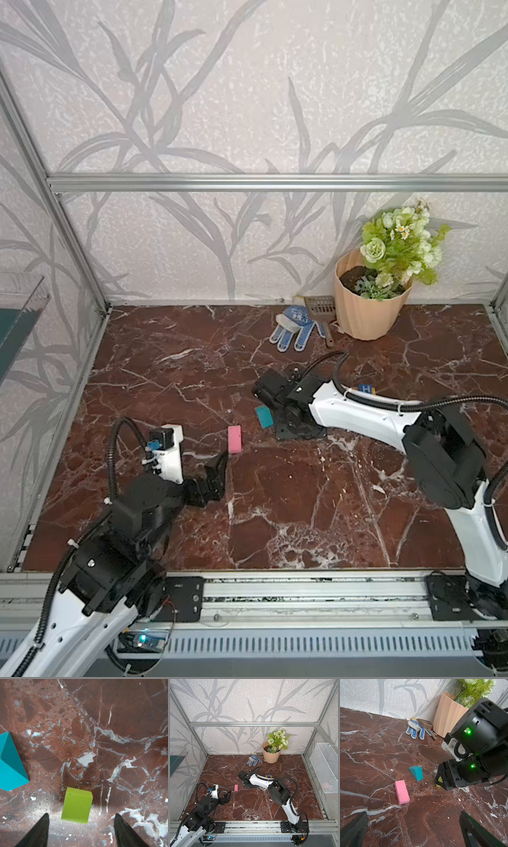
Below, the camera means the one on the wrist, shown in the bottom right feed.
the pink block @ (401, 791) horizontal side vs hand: Left.
